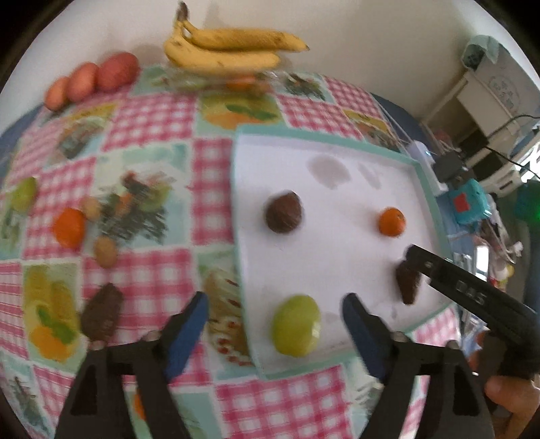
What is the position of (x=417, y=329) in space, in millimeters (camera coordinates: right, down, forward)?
(191, 122, 207)

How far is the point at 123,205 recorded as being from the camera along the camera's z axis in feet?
0.545

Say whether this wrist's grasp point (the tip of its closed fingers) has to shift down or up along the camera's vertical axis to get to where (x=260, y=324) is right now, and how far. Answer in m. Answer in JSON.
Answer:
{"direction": "down", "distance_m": 0.039}

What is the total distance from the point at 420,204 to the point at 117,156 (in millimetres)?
429

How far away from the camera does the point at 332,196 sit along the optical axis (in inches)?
8.80

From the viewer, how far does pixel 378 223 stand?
225 mm

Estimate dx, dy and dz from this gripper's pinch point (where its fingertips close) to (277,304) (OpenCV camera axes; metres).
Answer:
(0.004, 0.023, 0.043)

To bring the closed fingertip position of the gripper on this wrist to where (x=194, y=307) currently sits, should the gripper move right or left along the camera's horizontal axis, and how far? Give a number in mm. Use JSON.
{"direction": "left", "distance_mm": 37}

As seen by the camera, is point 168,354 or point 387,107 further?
point 387,107

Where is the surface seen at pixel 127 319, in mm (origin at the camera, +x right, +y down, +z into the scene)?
(-127, 71, 137)

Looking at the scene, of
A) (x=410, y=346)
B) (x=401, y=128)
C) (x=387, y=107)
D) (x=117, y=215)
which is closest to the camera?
(x=410, y=346)

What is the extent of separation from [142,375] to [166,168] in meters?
0.196

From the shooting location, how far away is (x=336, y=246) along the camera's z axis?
20.6 cm

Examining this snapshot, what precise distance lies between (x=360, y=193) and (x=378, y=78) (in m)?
0.389

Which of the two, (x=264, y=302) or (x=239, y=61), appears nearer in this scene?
(x=264, y=302)

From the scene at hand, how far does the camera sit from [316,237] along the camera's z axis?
0.202 m

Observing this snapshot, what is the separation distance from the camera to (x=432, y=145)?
16.25 inches

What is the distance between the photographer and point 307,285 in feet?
0.608

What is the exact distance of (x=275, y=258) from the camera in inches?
7.29

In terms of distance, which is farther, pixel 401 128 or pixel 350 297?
pixel 401 128

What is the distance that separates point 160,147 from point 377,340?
0.252 metres

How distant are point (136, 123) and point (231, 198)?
17.2cm

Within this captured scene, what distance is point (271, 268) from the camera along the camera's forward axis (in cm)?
18.1

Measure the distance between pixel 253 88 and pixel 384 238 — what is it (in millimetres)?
273

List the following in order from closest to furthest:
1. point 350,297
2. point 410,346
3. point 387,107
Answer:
point 410,346 < point 350,297 < point 387,107

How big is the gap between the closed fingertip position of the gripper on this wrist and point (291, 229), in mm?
62

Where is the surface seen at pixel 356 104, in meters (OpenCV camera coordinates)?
(0.171, -0.273, 0.337)
